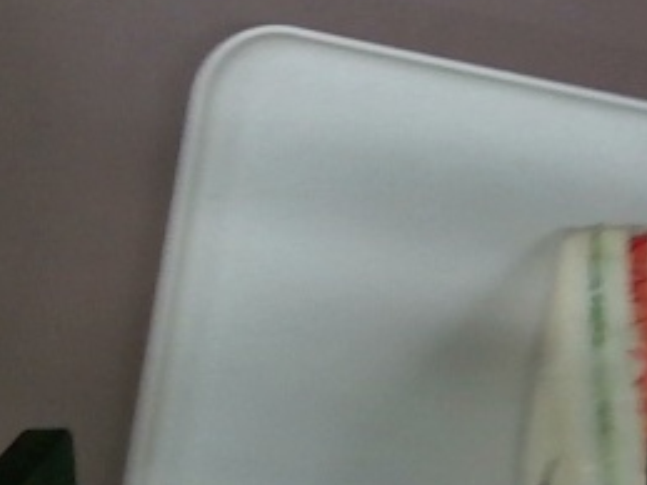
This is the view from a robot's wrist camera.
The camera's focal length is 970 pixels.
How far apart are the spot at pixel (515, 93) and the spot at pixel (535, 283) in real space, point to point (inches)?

My estimate is 3.2 in.

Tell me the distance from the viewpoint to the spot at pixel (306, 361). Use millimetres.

That's 423 mm.

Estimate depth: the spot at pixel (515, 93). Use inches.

15.1 in, roughly.

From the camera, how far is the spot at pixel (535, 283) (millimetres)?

Estimated at 404 mm.

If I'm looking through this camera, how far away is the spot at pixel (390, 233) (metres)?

It's roughly 0.404 m from the lens.

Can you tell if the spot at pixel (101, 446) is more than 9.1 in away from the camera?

Yes

